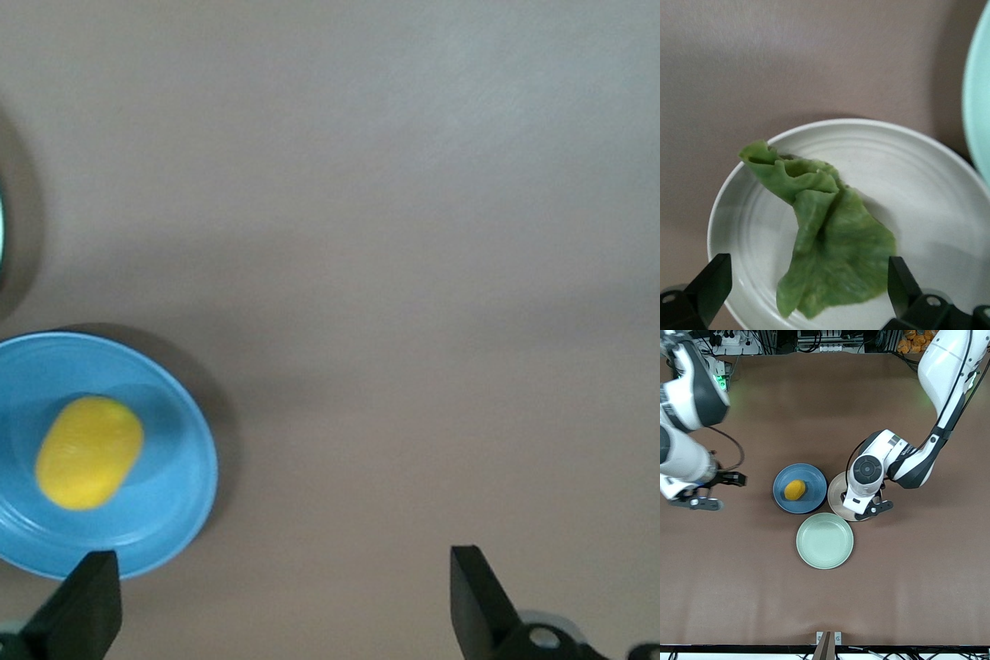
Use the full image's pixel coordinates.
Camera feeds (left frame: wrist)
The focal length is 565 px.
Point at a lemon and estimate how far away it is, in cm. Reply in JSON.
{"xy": [89, 452], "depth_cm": 36.2}
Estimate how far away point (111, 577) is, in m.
0.14
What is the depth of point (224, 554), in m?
0.45
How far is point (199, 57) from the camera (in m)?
0.34
